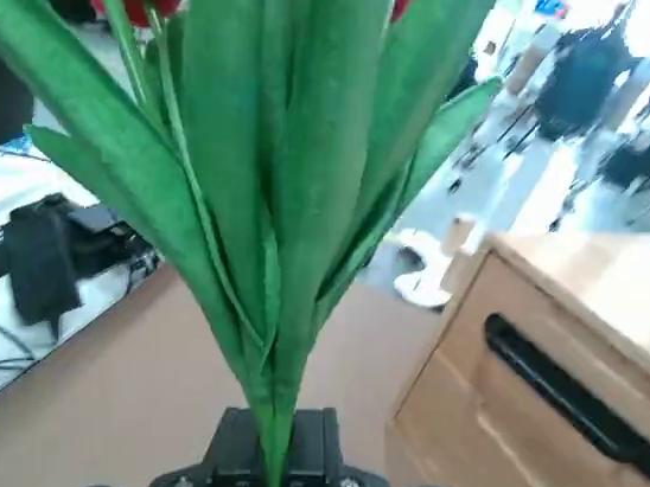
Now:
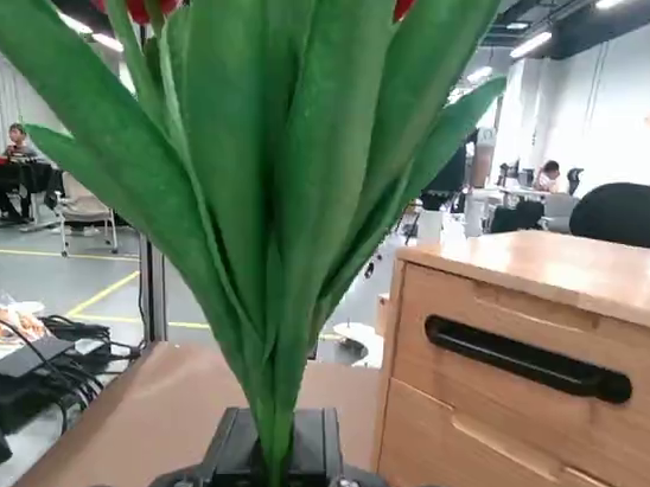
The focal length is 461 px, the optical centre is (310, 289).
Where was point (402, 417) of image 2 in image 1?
[432, 387]
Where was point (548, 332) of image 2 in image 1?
[608, 383]
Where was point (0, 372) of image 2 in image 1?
[82, 222]
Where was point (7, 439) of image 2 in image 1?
[81, 288]
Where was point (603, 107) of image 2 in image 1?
out of view
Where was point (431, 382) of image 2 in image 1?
[471, 371]
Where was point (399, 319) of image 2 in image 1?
[463, 301]
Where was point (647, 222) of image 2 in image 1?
out of view
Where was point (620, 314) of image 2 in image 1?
out of view
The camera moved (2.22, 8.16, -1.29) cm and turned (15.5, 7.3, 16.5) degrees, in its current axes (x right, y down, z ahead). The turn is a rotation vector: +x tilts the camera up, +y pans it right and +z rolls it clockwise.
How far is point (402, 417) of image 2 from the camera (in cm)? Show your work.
Same point in image 1: (432, 387)
Lens distortion: small
Without the rotation = (432, 387) rotated by (-15.5, -7.3, -16.5) degrees = (422, 487)
Shift in y = 487 - 417 = 70 px
Pixels from centre = 487 - 289 = 198 px
Depth = (focal length * move down - pixels from centre * move ahead) / shift = (461 * 8.16 - 198 * (-1.29)) / 70 = (3761.76 - (-255.42)) / 70 = 4017.18 / 70 = 57.4 cm
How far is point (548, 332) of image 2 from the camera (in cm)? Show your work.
Same point in image 1: (608, 383)
Lens distortion: small
Without the rotation = (608, 383) rotated by (-15.5, -7.3, -16.5) degrees = (579, 425)
Shift in y = 425 - 332 = 93 px
Pixels from centre = 425 - 289 = 136 px
Depth = (focal length * move down - pixels from centre * move ahead) / shift = (461 * 8.16 - 136 * (-1.29)) / 93 = (3761.76 - (-175.44)) / 93 = 3937.2 / 93 = 42.3 cm
